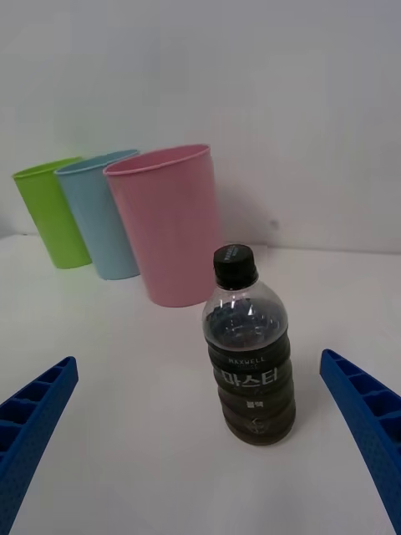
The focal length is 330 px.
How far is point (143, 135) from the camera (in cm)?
66.9
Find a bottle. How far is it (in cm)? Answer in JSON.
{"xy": [246, 331], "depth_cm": 23.9}
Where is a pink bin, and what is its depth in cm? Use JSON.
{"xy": [170, 216], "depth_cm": 45.2}
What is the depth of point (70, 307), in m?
0.595
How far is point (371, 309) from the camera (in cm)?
42.7
